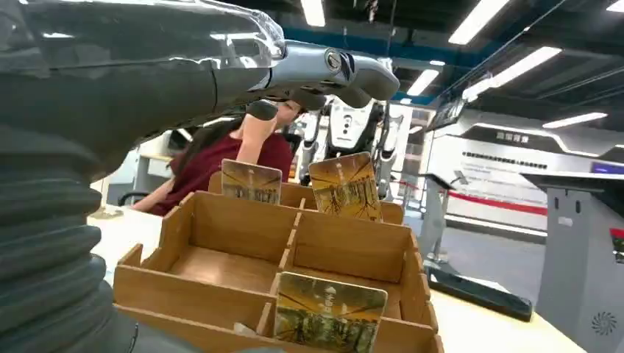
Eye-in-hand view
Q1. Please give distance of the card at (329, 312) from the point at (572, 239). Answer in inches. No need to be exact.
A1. 50 in.

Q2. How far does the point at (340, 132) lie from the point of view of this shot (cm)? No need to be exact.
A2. 196 cm.

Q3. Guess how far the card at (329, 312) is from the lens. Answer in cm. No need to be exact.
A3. 16 cm.

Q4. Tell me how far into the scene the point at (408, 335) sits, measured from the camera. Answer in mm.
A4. 182 mm.

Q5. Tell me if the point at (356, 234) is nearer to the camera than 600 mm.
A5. Yes.

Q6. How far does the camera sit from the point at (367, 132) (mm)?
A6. 1976 mm.

